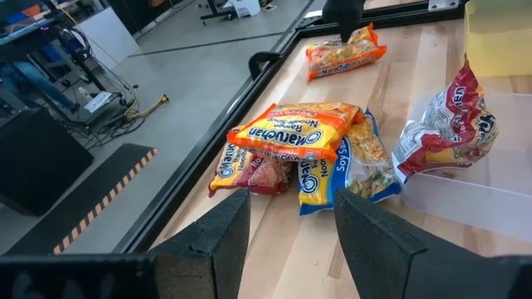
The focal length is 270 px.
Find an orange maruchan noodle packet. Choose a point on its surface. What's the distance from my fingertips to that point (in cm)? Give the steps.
Where the fingertips would meet: at (293, 199), depth ~ 11.0 cm
Orange maruchan noodle packet: at (335, 57), depth ~ 50.4 cm
Ahead = object depth - fingertip depth = 50.4 - 11.0 = 39.4 cm
Right of the fingertips ~ 11.6 cm
Down from the fingertips ~ -19.6 cm
Distance = sqrt(ahead**2 + right**2 + down**2) = sqrt(39.4**2 + 11.6**2 + (-19.6)**2) = 45.5 cm
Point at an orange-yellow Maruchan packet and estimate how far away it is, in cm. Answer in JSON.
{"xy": [296, 133], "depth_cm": 31.2}
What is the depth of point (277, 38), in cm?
311.5
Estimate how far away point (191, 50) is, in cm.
376.5
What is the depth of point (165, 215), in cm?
37.6
